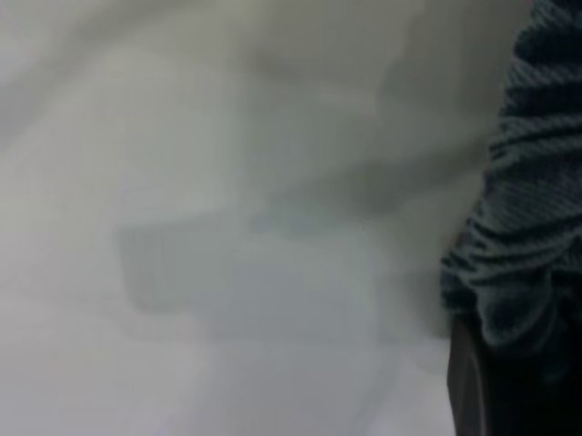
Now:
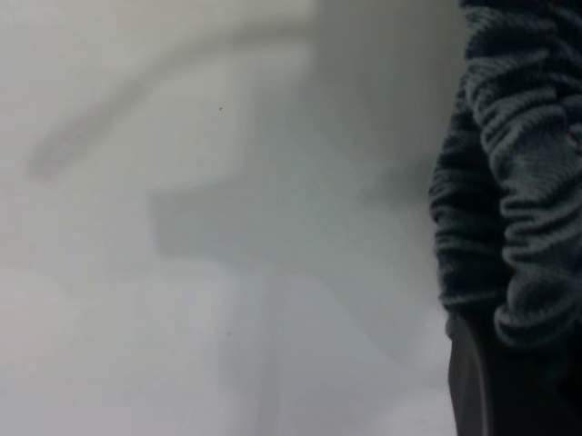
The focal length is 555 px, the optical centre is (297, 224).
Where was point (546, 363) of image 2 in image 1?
on the gripper
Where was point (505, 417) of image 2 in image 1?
on the gripper
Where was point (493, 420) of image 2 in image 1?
on the gripper
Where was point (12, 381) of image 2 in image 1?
out of view
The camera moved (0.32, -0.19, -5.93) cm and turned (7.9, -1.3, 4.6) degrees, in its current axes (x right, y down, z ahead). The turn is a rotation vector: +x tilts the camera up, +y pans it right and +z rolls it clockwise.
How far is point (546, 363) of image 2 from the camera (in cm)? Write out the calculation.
In image 1: it moves with the camera, so can't triangulate
Depth ~ 10.3 cm
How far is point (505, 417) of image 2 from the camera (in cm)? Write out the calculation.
In image 1: it moves with the camera, so can't triangulate
Depth ~ 8.6 cm
